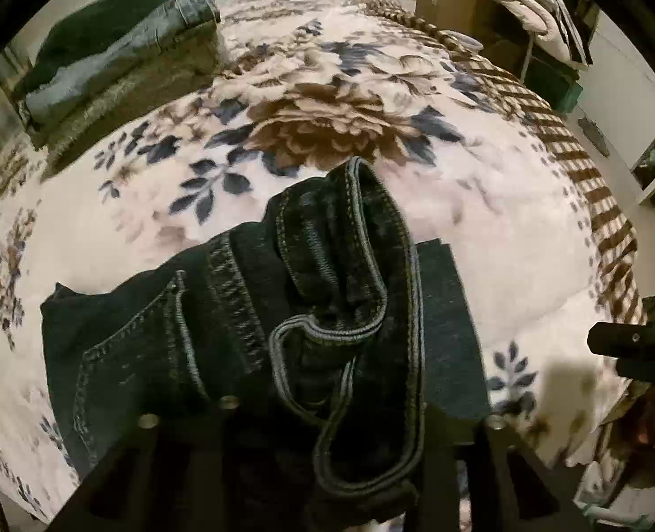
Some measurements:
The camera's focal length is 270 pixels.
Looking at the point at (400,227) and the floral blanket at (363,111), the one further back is the floral blanket at (363,111).
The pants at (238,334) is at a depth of 13.4 cm.
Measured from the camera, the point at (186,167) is 22.0 cm away.
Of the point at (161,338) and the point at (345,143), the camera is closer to the point at (161,338).
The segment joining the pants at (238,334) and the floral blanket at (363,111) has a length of 23.6 cm.
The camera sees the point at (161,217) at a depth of 20.0 cm.
